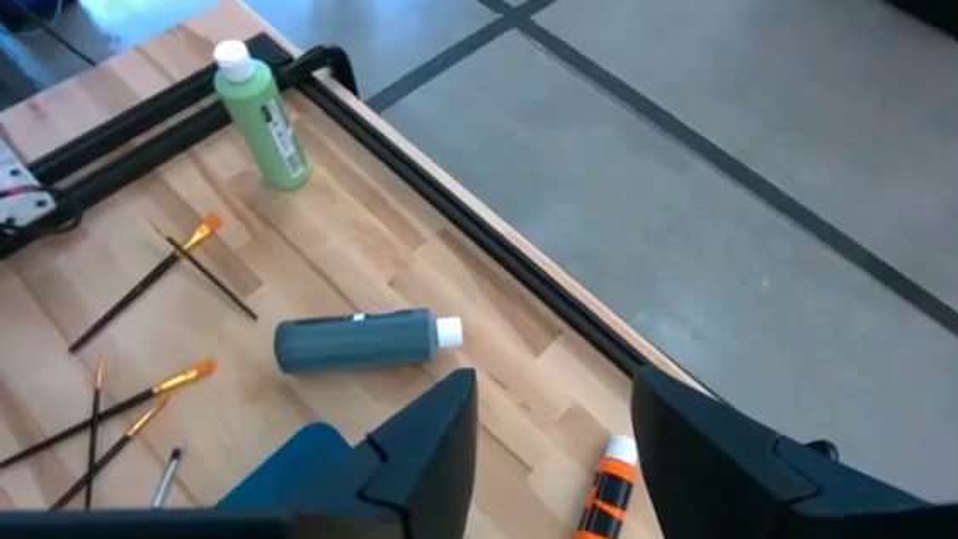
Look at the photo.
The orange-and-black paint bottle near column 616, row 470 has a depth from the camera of 0.46 m.
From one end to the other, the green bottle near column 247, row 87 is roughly 0.16 m.
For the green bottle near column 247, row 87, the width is 0.05 m.
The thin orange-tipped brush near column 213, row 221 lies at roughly 0.59 m from the camera.
